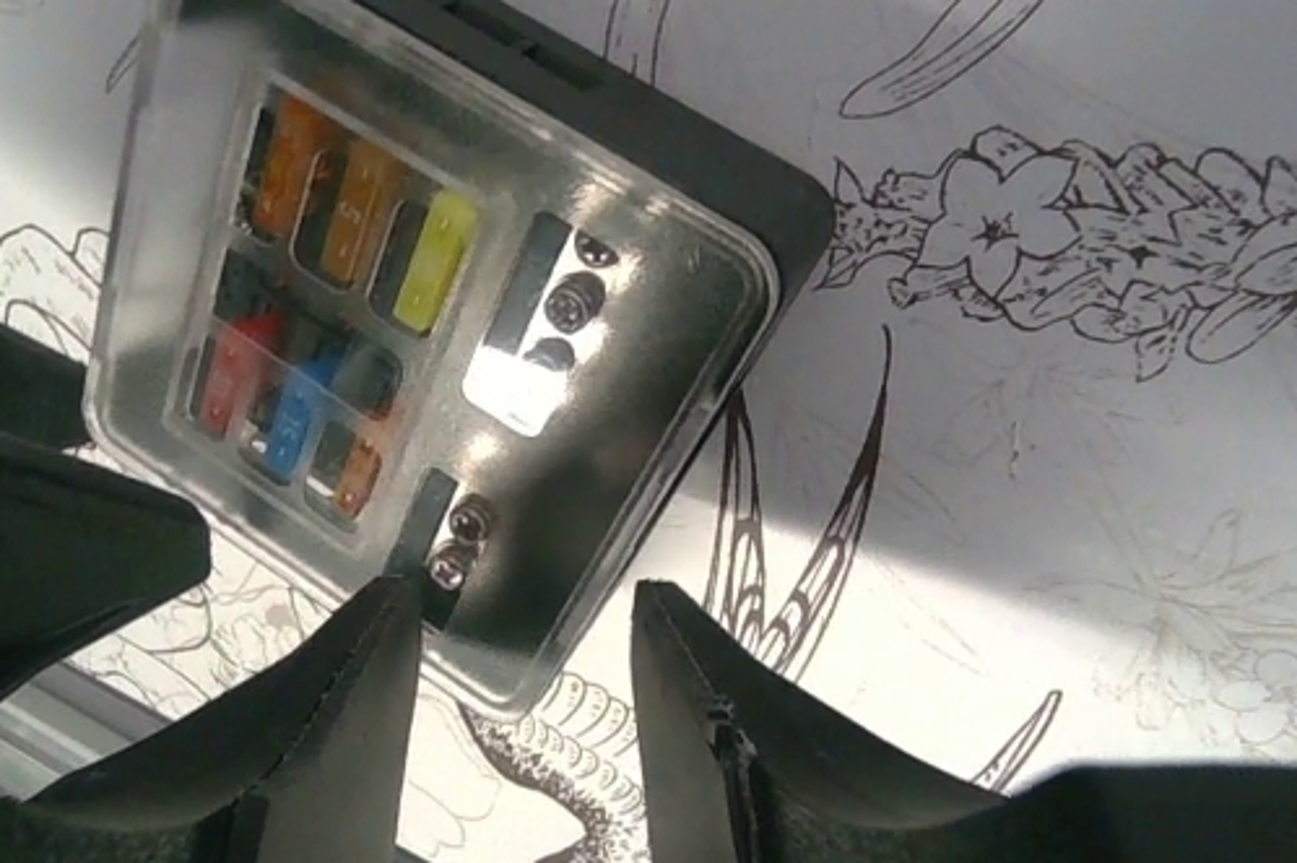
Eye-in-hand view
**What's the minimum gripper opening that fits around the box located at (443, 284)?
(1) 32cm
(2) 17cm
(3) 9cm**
3

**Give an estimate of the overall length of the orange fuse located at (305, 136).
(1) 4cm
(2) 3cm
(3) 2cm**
3

